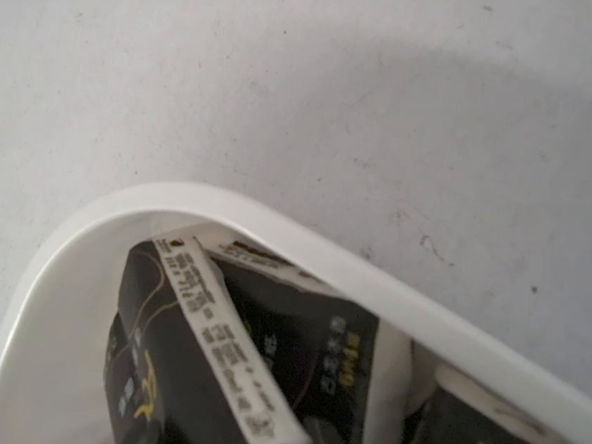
From where the picture was taken, the surface at (485,131) is about 133 mm away.
The Euclidean distance from the surface at (519,217) to the surface at (106,99) measures 144 mm.
The surface at (394,127) and the surface at (485,131) sit about 23 mm from each other.
The surface at (394,127) is at a depth of 140 mm.
